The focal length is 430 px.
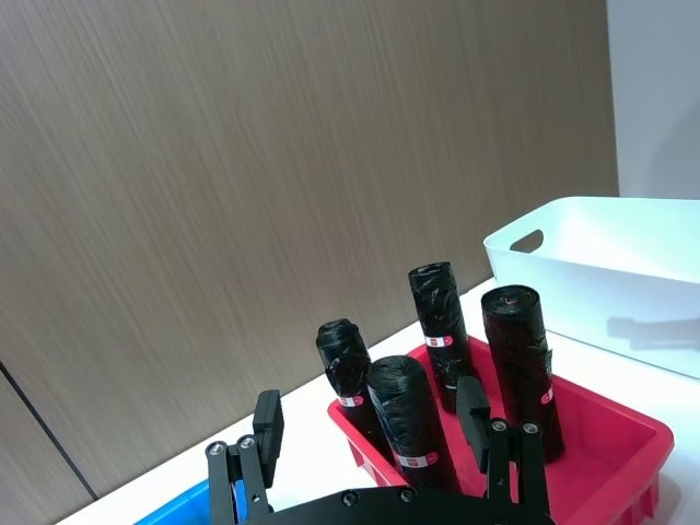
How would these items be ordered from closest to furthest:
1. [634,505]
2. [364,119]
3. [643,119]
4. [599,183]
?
[634,505]
[364,119]
[643,119]
[599,183]

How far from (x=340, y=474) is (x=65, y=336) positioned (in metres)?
0.336

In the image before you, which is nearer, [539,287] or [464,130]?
[539,287]

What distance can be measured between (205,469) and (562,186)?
732mm

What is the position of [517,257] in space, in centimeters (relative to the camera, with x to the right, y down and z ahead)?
(20.7, 0.1, 53.8)

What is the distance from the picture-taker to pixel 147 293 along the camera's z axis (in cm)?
50.1

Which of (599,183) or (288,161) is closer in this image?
(288,161)

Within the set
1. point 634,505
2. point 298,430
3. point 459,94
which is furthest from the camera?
point 459,94

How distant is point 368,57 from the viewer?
1.869 feet

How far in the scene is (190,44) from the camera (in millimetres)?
475

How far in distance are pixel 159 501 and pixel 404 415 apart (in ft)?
1.181

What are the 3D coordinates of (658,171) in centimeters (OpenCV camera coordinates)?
(55.9, -15.5, 77.7)

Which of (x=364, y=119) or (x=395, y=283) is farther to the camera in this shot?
(x=395, y=283)

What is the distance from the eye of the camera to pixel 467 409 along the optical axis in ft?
0.543

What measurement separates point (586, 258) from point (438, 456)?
1.604ft

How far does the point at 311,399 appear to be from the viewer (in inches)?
22.90

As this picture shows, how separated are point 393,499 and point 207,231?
441 mm

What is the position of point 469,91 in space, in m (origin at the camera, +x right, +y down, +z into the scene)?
(0.179, -0.251, 0.652)

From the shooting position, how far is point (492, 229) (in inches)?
28.57

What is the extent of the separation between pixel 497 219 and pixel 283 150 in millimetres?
384

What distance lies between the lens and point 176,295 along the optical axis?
51.7 centimetres

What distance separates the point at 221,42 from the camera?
48.9 centimetres

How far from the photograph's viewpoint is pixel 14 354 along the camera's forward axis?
0.453 meters
